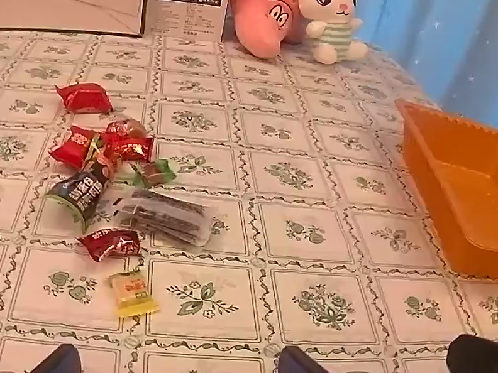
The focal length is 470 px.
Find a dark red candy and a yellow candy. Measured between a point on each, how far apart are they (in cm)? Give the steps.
Dark red candy: at (109, 243), depth ≈ 37.3 cm
Yellow candy: at (134, 294), depth ≈ 34.5 cm
Offset in the image plane ≈ 4.3 cm
Depth offset = 37.3 - 34.5 = 2.8 cm
Total distance = √(offset in the image plane² + depth offset²) = √(4.3² + 2.8²) = 5.1 cm
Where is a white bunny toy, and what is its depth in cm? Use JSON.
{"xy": [331, 10], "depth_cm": 69.0}
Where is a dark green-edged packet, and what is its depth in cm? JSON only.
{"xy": [81, 195], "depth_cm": 39.8}
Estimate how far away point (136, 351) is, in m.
0.323
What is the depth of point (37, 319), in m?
0.330
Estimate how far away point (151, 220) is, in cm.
39.6
